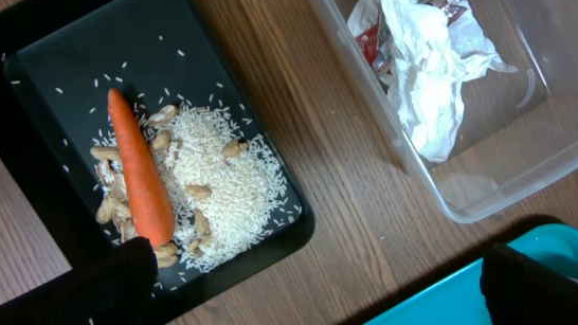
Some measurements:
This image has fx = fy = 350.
L/R offset to the black tray at [87, 26] from the tips (inches)?
left 7.8 inches
L/R offset to the teal tray at [555, 245] from the tips (inches)?
right 9.1 inches
How far should the end effector advance along its axis to be level with the black tray at [87, 26] (inches)?
about 9.1 inches
How far in the gripper's pointing direction does the teal tray at [555, 245] lie beyond the fingertips (inches)?
about 7.2 inches
